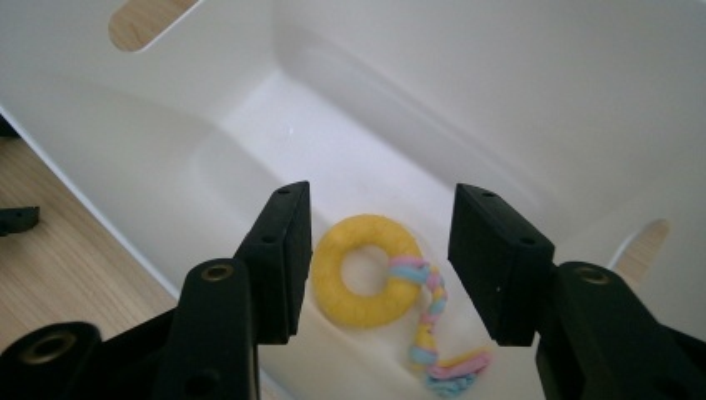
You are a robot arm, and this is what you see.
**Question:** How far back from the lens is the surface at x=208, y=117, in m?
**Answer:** 0.261 metres.

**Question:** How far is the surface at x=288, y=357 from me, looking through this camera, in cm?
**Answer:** 23.0 centimetres.

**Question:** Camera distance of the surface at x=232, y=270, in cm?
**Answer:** 6.8 centimetres.

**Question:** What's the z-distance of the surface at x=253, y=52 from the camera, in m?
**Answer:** 0.259 metres.

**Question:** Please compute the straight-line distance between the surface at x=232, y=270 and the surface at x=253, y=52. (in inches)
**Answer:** 9.1 inches.

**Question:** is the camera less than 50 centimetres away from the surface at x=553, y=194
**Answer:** Yep.

